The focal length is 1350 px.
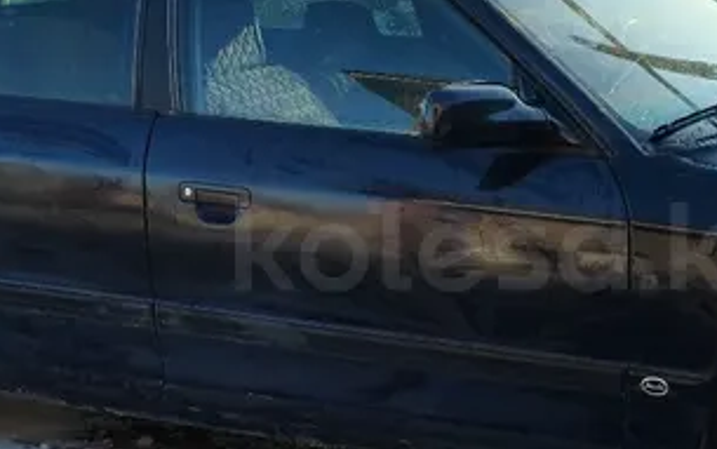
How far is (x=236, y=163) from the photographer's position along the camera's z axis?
341 cm

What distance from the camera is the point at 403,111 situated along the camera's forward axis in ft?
10.7

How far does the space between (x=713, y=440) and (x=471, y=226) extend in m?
0.74

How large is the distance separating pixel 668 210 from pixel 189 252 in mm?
1249

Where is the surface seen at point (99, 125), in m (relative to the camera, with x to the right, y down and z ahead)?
(-0.67, -0.26, 3.64)

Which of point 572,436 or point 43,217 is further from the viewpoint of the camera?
point 43,217

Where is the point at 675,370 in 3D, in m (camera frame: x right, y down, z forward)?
(0.71, 0.33, 2.96)

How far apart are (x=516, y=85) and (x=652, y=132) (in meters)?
0.34

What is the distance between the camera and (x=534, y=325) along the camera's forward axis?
10.1ft

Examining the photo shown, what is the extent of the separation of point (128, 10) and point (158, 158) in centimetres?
45

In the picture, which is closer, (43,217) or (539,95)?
(539,95)

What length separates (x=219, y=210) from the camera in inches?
135

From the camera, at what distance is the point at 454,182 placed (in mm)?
3124

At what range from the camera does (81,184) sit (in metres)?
3.63

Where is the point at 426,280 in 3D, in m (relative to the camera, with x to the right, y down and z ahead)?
(0.16, 0.13, 3.19)

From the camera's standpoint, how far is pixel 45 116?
373 centimetres

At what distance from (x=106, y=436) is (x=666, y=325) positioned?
2.04m

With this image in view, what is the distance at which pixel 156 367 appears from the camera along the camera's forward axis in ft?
12.0

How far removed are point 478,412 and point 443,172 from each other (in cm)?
58

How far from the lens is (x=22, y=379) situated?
3.91 m
